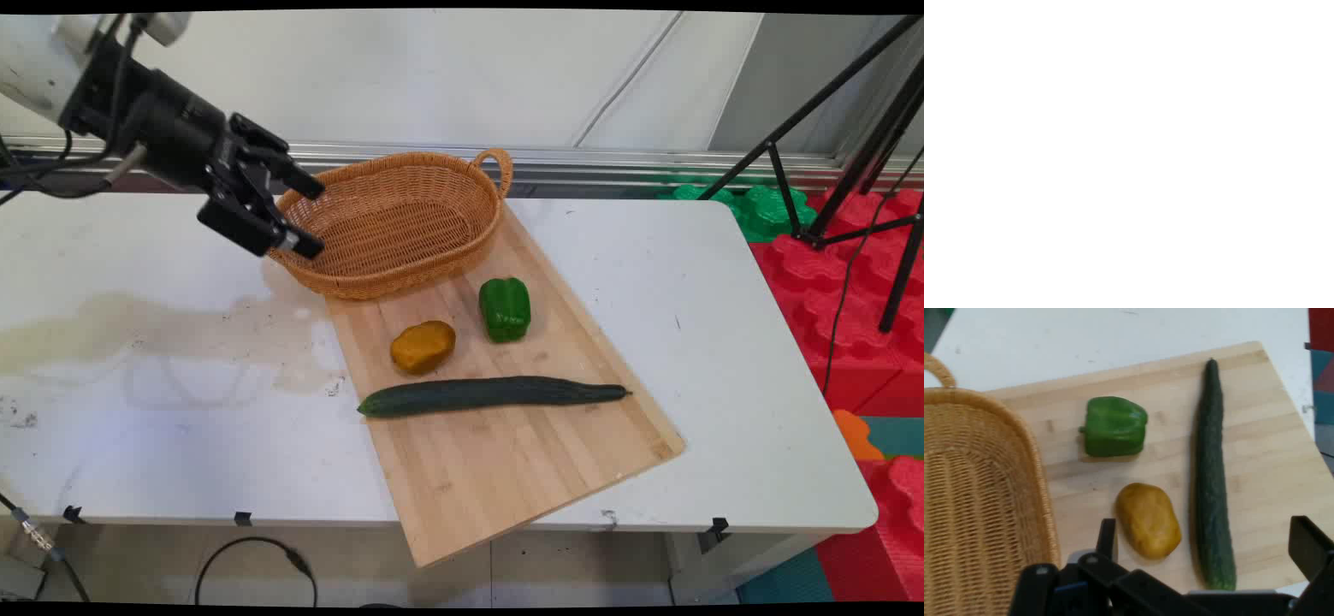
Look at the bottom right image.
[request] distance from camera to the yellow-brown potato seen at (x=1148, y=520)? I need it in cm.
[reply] Estimated at 42.6 centimeters.
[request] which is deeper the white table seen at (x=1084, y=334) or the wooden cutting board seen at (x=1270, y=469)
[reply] I'd go with the white table.
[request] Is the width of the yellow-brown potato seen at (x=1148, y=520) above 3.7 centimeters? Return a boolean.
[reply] True
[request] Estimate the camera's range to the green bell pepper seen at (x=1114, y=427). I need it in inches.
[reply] I'd estimate 18.3 inches.
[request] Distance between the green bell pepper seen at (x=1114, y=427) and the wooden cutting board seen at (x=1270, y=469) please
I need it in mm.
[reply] 213 millimeters or so.
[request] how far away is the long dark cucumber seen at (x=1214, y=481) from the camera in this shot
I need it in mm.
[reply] That's 460 millimeters.
